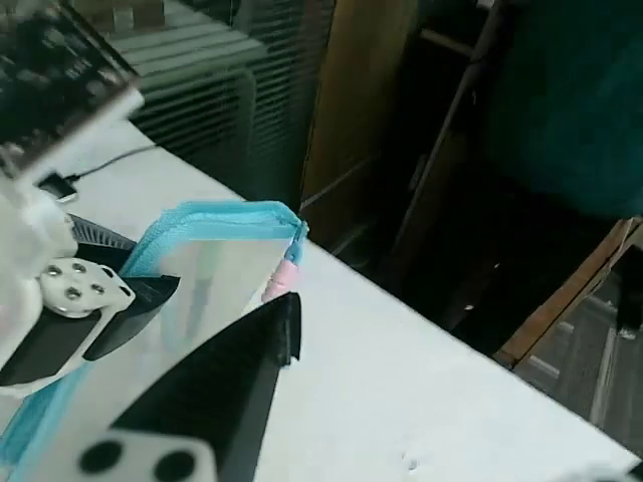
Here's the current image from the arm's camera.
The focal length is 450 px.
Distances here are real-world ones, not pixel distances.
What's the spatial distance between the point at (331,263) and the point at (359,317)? Close to 9.4 centimeters.
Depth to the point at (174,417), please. 8.4 centimeters, roughly.
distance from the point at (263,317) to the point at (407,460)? They're about 37.6 centimeters apart.
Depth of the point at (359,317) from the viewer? I'd estimate 55.1 centimeters.
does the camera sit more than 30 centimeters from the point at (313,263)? yes
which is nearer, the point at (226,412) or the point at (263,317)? That's the point at (226,412).
